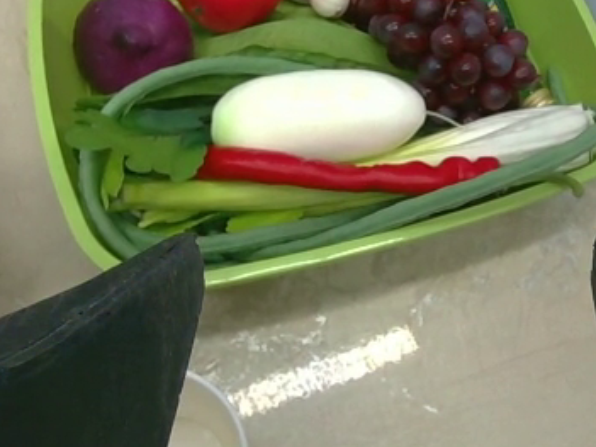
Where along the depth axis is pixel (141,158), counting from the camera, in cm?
35.7 cm
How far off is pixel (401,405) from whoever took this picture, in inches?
16.5 in
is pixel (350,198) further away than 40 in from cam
no
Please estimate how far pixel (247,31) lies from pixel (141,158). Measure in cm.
15.5 cm
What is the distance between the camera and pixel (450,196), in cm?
35.4 cm
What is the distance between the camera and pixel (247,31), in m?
0.467 m
